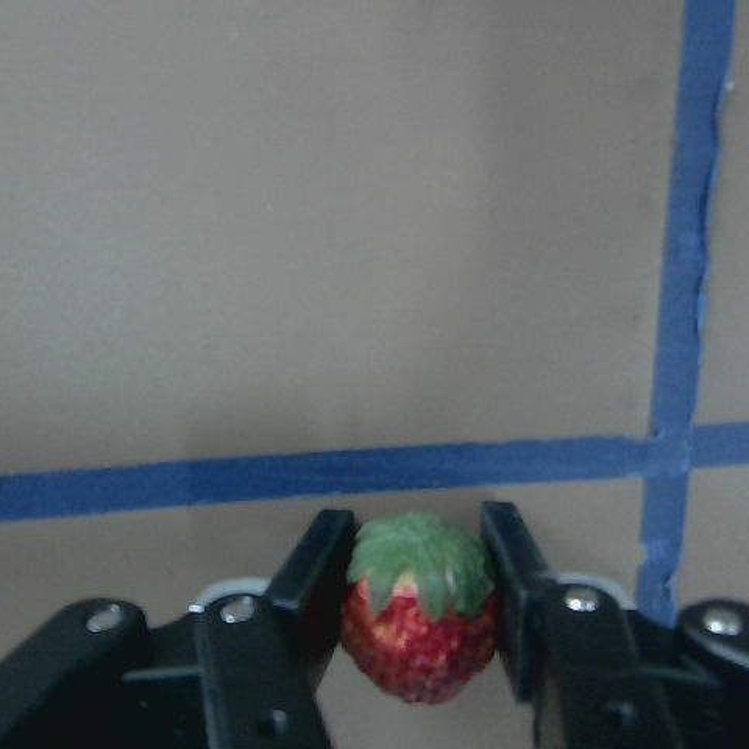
Operator: For a 50 millimetres opening, is the strawberry narrow enough?
(A) Yes (B) No
Robot: A
Operator: What's the distance from my viewpoint to the strawberry?
(A) 125 millimetres (B) 194 millimetres
Robot: A
